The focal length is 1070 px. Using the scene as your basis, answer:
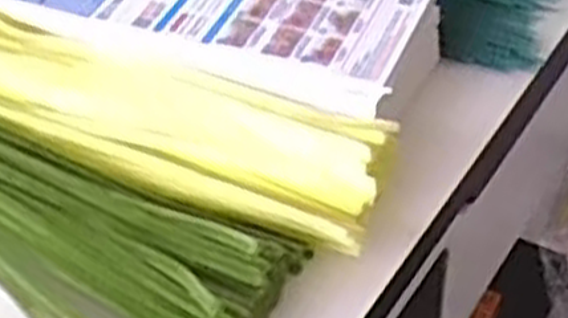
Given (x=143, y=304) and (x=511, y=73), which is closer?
(x=143, y=304)

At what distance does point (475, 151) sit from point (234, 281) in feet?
0.691

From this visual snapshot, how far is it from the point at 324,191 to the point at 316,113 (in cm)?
5.3

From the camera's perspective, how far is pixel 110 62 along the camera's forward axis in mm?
658

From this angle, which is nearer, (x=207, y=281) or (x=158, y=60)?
(x=207, y=281)

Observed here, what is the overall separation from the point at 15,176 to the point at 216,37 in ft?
0.511

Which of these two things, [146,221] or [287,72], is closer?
[146,221]

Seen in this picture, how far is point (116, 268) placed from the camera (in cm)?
54.2

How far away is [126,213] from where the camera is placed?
21.78 inches

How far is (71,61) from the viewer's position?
663mm

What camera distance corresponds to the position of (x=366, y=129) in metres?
0.599

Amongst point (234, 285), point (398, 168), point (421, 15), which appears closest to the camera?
point (234, 285)

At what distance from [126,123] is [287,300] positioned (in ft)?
0.504

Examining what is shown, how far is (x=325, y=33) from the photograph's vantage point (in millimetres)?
655

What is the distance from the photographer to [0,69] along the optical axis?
0.660 m

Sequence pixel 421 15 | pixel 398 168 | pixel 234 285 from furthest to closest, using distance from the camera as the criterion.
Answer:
1. pixel 421 15
2. pixel 398 168
3. pixel 234 285

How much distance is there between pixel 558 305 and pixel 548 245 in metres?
0.082

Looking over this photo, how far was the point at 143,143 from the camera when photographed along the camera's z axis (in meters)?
0.618

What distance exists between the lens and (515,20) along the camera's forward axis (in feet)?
2.398

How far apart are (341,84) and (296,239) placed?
0.109 metres

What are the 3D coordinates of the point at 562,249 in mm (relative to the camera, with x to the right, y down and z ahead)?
(322, 105, 1216)

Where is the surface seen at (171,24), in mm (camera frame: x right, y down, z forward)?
(-69, -83, 670)

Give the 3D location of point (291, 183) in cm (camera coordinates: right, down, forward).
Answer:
(0.4, 1.4, 59.3)
